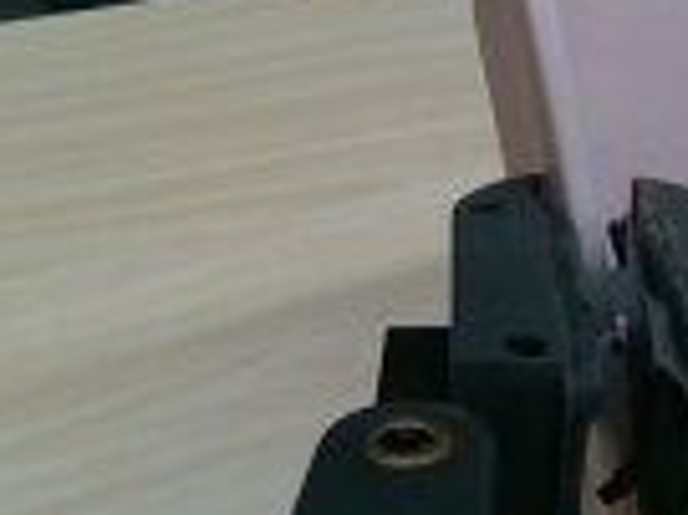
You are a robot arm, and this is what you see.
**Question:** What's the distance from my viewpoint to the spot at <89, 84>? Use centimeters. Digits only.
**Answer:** 39.9

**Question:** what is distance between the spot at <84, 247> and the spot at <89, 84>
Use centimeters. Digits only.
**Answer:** 7.4

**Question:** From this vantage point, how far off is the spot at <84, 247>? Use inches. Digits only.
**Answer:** 13.9

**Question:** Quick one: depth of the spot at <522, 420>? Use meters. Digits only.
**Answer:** 0.077

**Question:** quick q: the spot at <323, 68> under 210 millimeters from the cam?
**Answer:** no

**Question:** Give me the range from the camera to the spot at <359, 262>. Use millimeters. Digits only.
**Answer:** 354

